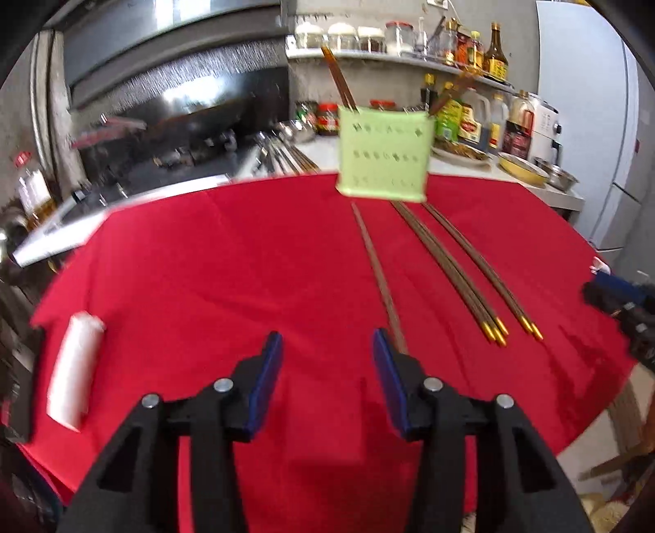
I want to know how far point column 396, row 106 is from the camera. 716 mm
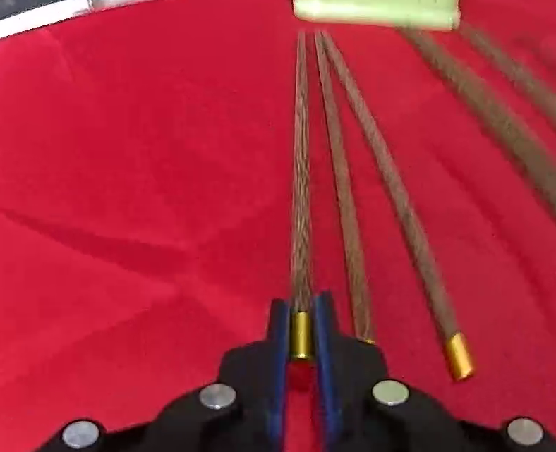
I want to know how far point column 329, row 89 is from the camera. 251 mm
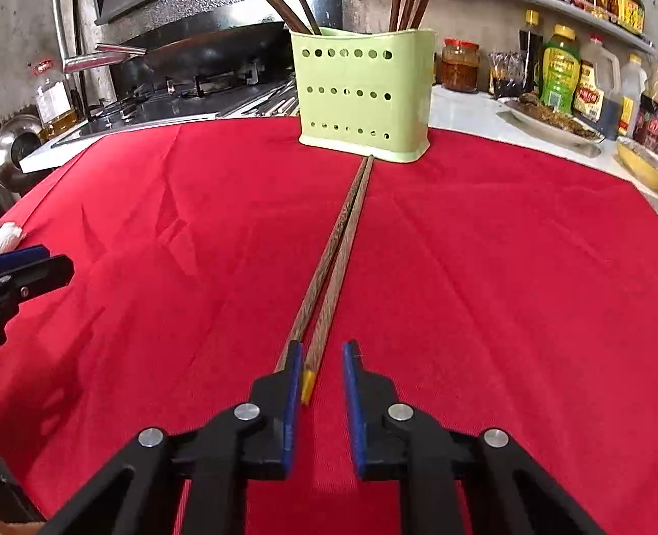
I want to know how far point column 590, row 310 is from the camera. 153 mm
